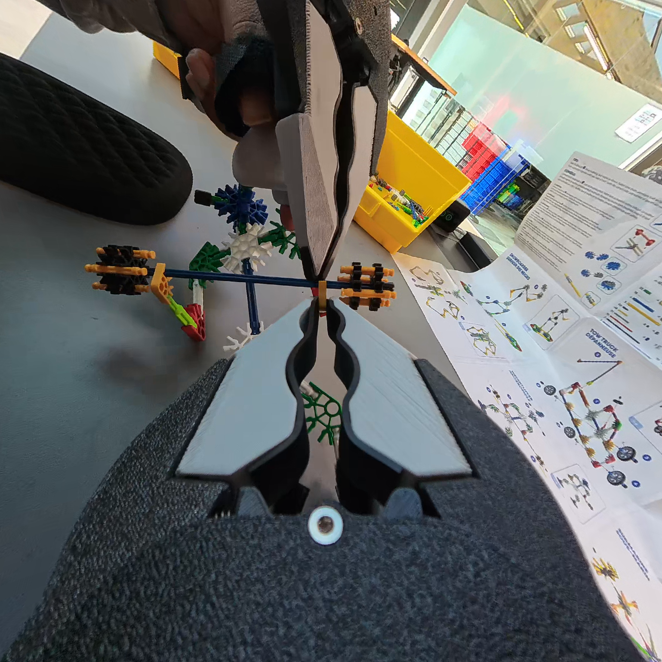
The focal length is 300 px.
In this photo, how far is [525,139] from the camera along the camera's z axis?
3.872 m

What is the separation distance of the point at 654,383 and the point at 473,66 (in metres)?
6.013

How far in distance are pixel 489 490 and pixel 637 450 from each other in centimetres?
43.1

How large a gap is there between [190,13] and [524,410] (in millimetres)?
451

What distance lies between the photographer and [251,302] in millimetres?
168

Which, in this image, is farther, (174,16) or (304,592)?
(174,16)

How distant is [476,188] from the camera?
15.211 ft

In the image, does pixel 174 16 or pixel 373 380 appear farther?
pixel 174 16

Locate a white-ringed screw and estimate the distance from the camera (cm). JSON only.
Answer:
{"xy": [325, 524], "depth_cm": 5.2}

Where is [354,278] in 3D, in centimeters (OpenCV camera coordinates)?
(1.2, -2.5, 14.6)

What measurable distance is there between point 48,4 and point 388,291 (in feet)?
0.928

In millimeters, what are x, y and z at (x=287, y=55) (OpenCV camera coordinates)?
(-16, -100, 110)

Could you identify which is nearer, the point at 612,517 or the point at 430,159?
the point at 612,517

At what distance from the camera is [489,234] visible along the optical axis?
4.596 meters

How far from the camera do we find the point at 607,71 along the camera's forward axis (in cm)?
327.7

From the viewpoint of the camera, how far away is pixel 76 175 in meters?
0.195

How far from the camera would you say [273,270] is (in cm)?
27.5

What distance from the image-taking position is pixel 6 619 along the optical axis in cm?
9.4
